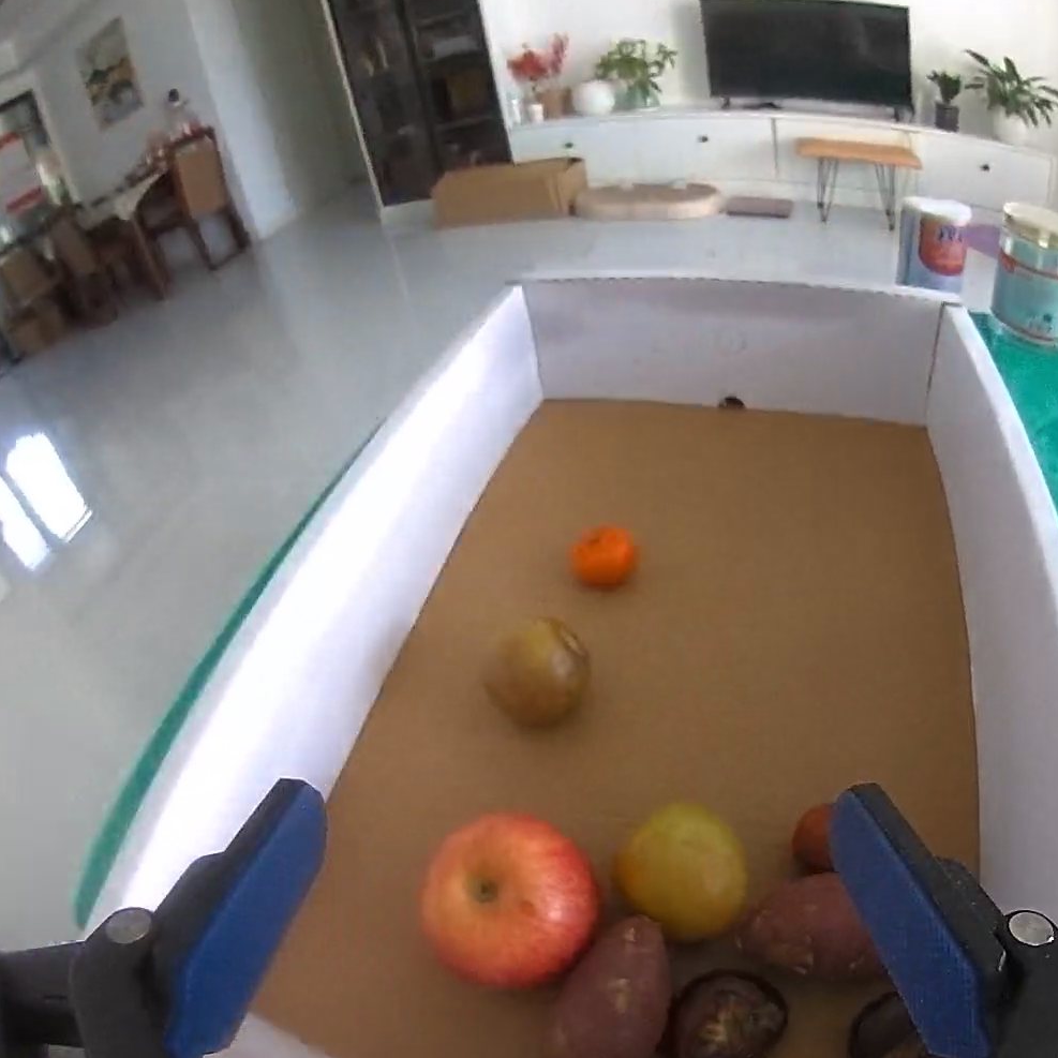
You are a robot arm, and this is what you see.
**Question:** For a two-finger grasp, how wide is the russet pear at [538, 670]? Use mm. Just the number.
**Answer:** 47

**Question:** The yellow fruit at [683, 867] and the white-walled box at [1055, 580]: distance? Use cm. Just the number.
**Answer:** 17.0

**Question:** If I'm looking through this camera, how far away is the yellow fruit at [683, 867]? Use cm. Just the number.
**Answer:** 20.9

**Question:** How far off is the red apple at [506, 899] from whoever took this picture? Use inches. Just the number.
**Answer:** 7.9

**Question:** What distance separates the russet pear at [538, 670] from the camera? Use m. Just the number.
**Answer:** 0.276

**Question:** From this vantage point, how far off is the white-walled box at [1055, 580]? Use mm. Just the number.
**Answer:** 195

